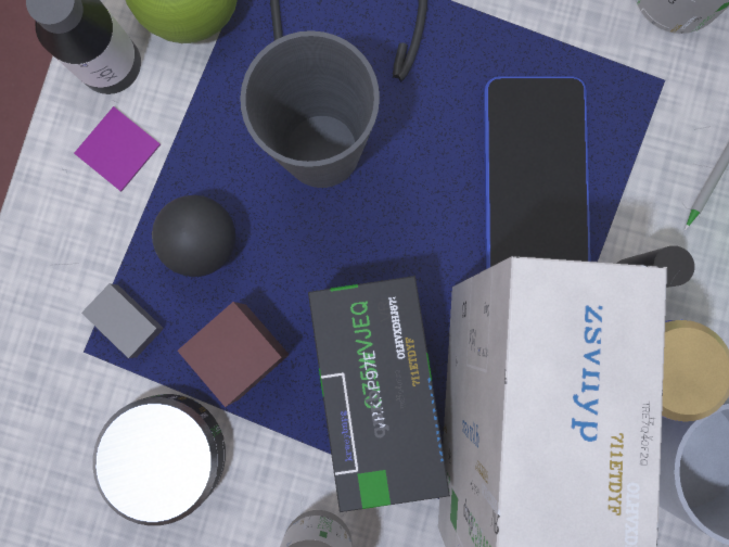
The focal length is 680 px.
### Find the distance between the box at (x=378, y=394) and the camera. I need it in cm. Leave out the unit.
41.0

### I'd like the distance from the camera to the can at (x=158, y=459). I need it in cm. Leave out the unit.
45.3

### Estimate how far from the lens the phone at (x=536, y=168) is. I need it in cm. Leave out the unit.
49.5

